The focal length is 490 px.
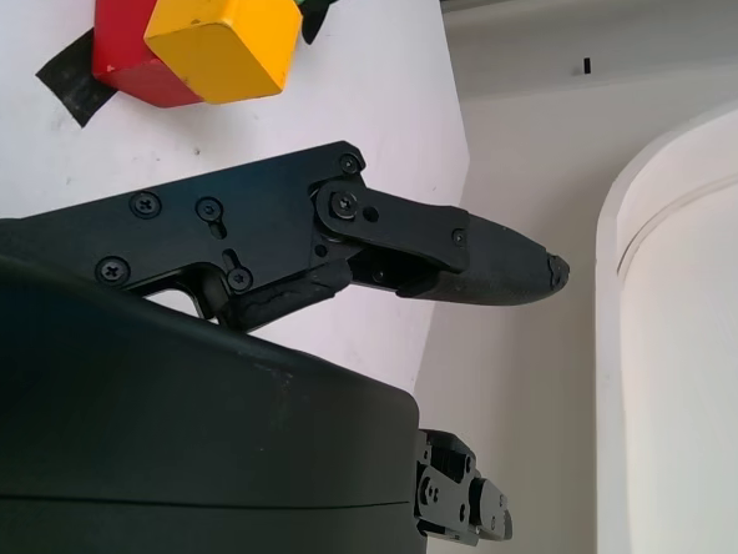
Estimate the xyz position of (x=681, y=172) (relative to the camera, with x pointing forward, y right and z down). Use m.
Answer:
(1.007, 0.658, -0.219)

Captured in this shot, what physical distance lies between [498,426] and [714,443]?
1.101 ft

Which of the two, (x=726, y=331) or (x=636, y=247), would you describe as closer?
(x=726, y=331)

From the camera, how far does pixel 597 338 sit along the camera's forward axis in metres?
0.770

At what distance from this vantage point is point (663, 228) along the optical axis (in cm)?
102.6

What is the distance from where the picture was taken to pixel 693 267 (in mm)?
945

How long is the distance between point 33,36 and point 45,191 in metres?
0.069

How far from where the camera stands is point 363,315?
1.860 ft

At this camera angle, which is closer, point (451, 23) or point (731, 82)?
point (731, 82)

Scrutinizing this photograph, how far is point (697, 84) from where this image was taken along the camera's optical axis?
120.2 centimetres

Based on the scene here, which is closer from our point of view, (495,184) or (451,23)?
(495,184)

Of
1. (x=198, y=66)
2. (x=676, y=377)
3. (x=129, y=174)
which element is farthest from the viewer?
(x=676, y=377)

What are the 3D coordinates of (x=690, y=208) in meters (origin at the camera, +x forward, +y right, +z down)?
(1.034, 0.694, -0.147)

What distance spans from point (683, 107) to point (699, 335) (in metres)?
0.637

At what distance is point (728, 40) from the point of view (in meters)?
1.263

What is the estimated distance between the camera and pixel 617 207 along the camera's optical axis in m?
0.893

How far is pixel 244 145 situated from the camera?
356mm

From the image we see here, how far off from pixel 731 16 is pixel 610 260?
3.350 feet

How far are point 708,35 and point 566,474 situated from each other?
1262mm

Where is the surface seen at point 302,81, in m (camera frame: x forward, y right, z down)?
(0.423, -0.058, -0.169)

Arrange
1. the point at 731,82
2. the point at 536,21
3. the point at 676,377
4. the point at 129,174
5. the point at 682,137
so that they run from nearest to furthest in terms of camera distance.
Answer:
the point at 129,174 < the point at 676,377 < the point at 682,137 < the point at 731,82 < the point at 536,21

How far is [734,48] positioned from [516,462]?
1220 millimetres

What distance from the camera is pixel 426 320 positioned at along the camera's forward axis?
79.3cm
